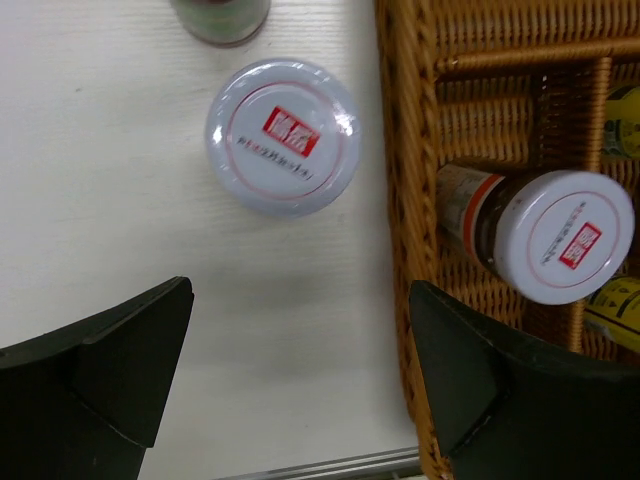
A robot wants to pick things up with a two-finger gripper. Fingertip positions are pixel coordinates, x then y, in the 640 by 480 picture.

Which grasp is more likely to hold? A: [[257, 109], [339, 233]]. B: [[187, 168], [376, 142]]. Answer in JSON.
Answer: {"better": "B", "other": "finger_hits_object"}

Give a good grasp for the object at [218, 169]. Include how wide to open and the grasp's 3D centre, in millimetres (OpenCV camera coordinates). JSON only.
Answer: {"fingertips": [[236, 215], [329, 56]], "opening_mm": 83, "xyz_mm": [-14, -48, 180]}

